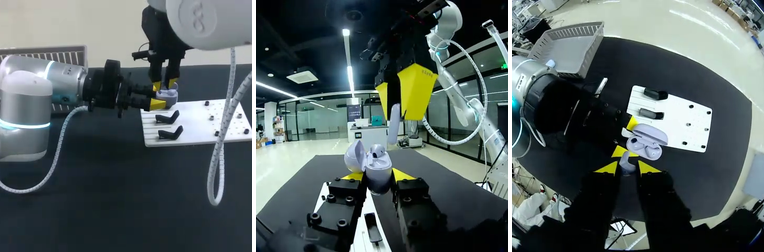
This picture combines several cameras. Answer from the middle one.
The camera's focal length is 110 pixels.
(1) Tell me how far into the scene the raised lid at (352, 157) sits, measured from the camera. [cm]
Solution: 9.2 cm
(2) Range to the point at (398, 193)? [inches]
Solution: 2.8 in
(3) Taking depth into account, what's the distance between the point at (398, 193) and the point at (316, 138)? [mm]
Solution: 5309 mm
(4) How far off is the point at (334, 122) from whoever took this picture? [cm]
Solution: 461.5 cm
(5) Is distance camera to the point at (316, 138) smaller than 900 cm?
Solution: yes
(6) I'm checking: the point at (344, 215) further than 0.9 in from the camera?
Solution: yes
